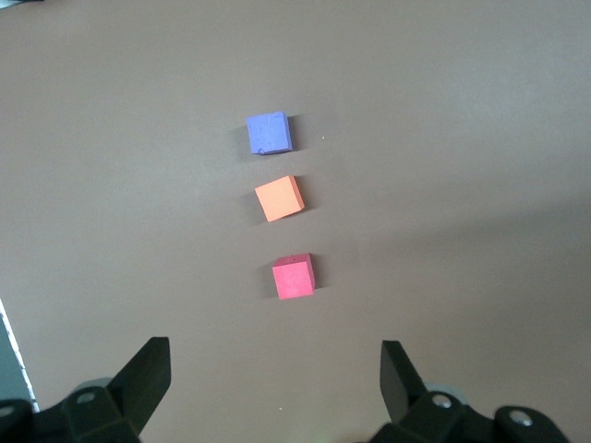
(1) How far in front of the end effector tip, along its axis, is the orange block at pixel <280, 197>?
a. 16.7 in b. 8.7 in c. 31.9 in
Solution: a
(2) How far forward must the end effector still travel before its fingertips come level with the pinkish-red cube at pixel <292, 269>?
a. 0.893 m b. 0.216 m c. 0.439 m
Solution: c
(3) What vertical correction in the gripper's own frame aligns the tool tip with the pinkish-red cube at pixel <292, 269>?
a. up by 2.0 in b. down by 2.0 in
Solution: b
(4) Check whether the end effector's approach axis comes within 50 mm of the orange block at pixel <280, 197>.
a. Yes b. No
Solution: b
